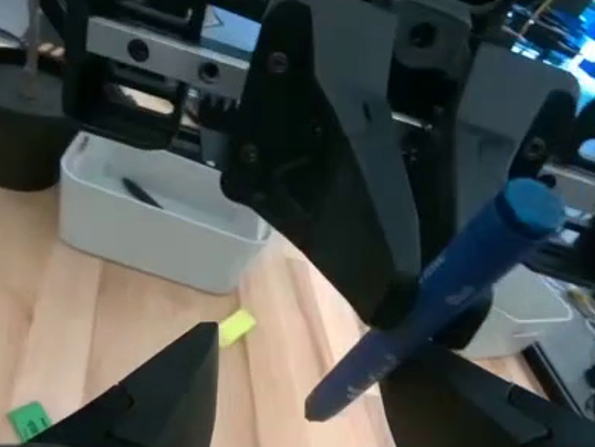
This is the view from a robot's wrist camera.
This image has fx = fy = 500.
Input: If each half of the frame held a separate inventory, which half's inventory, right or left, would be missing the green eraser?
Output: right
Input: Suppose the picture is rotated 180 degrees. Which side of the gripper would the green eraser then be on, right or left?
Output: right
